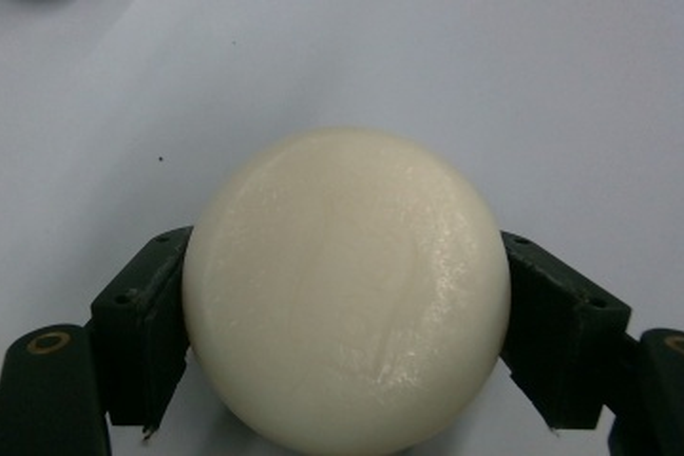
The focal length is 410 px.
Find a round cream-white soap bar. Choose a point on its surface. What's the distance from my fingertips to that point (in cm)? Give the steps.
Where the fingertips would meet: at (335, 255), depth: about 11.4 cm
Round cream-white soap bar: at (346, 278), depth: about 7.3 cm
Forward = object depth - fingertip depth = 7.3 - 11.4 = -4.1 cm
Right of the fingertips: about -0.1 cm
Down from the fingertips: about 0.1 cm
Total distance = sqrt(forward^2 + right^2 + down^2) = sqrt((-4.1)^2 + (-0.1)^2 + 0.1^2) = 4.1 cm
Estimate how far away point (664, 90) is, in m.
0.133
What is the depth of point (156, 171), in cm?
12.9
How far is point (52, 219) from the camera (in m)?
0.126
